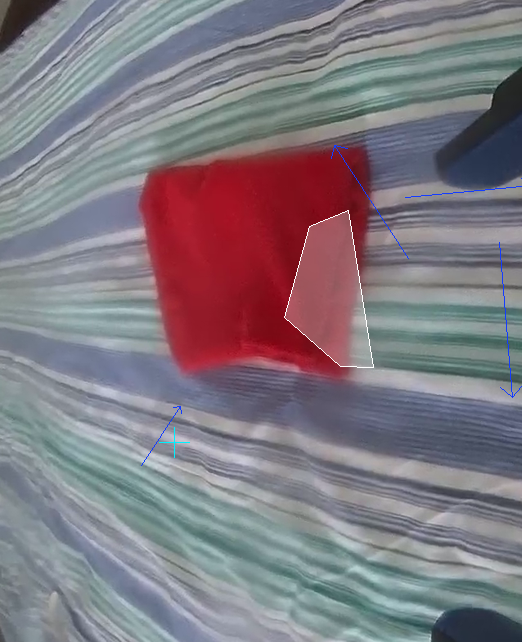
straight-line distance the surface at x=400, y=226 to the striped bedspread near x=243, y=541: 12.7 in
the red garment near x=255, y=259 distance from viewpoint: 16.4 in
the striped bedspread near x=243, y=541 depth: 17.8 in
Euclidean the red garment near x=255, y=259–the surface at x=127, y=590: 19.8 in
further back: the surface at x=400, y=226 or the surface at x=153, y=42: the surface at x=153, y=42
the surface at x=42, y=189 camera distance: 32.8 in
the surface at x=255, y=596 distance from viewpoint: 17.2 in
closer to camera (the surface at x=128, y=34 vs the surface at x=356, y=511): the surface at x=356, y=511
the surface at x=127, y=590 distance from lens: 24.2 in
